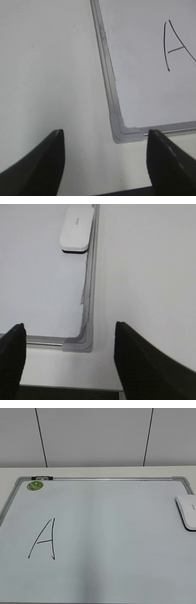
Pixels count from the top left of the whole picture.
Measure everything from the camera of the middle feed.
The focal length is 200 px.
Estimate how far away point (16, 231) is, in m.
0.479
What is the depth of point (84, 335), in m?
0.320
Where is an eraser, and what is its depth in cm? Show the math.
Position in the image: (77, 229)
Endpoints: (62, 225), (90, 230)
Span in pixels = sqrt((90 - 62)^2 + (230 - 225)^2) = 28 px
True span ≈ 6.4 cm
Distance = focal length * true span / span in pixels = 200 * 6.4 / 28 = 45.7 cm
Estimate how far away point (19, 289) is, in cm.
38.6
